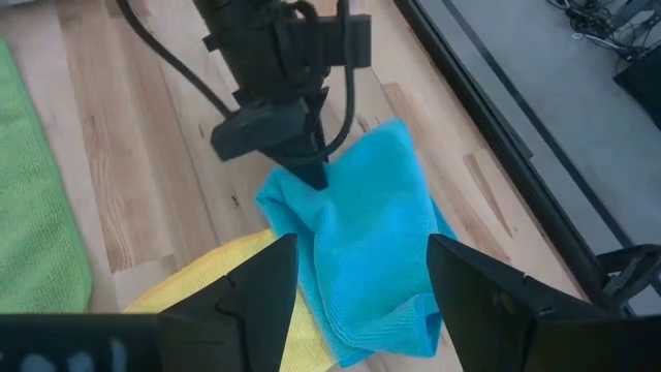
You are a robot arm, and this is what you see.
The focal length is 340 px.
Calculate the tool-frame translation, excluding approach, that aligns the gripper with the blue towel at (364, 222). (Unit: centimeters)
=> Aligning the claw with the blue towel at (364, 222) in the gripper's own frame takes 1.4 centimeters to the right and 6.6 centimeters down.
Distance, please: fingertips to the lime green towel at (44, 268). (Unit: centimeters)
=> 25.3 centimeters from the fingertips.
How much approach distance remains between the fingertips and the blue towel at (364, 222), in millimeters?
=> 147 millimeters more.
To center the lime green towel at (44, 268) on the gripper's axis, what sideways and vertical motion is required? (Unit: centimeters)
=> Move the gripper 21.6 centimeters to the left and 8.1 centimeters down.
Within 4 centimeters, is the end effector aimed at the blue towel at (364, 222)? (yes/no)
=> No.
